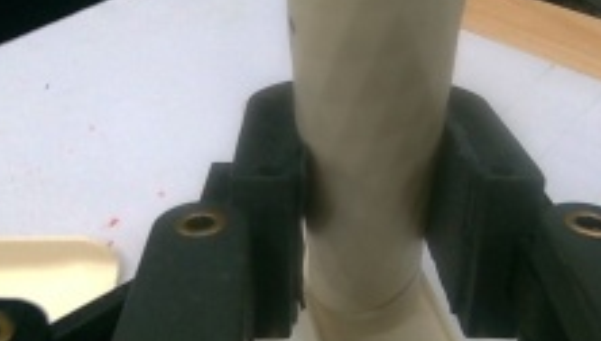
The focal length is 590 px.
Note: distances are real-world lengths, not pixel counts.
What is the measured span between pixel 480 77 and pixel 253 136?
250 mm

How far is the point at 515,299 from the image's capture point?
8.2cm

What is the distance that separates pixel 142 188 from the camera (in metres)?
0.268

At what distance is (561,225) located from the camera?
0.072m

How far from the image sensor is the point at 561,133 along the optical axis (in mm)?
276

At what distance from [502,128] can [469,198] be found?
16mm

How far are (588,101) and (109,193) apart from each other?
237 mm

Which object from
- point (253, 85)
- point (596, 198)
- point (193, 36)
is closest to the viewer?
point (596, 198)

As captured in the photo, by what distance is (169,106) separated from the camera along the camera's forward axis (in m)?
0.311

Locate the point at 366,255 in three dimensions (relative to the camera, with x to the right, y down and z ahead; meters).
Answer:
(0.011, 0.014, 0.098)

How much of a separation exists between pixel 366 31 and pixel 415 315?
0.065 m

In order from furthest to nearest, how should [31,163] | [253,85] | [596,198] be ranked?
1. [253,85]
2. [31,163]
3. [596,198]

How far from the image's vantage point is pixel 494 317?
85mm

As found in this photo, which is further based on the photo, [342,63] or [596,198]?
[596,198]

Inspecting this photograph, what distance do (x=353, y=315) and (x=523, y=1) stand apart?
360 mm

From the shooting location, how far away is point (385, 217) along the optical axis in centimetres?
9.3

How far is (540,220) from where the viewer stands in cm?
7.5

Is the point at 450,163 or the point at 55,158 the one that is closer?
the point at 450,163

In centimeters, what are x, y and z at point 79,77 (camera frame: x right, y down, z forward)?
(-12.7, -5.4, 33.7)

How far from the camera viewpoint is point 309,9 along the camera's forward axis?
0.240 feet

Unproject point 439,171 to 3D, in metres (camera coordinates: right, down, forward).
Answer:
(0.022, 0.000, 0.091)

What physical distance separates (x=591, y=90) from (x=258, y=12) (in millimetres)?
207
